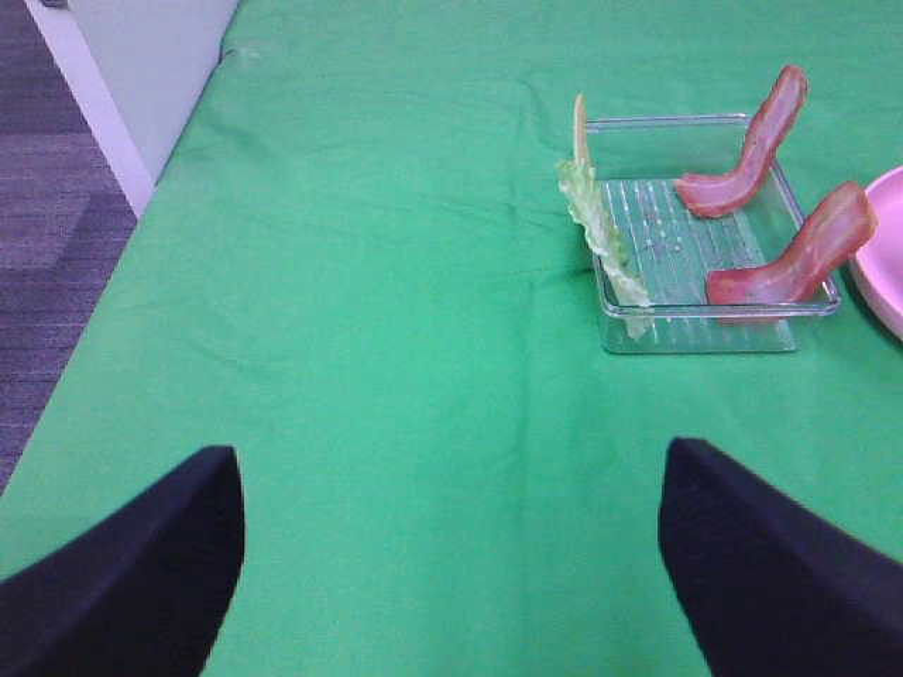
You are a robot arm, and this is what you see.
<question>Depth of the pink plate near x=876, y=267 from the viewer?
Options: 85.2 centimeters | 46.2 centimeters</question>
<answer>46.2 centimeters</answer>
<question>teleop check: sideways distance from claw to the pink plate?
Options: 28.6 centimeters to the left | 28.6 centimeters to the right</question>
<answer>28.6 centimeters to the right</answer>
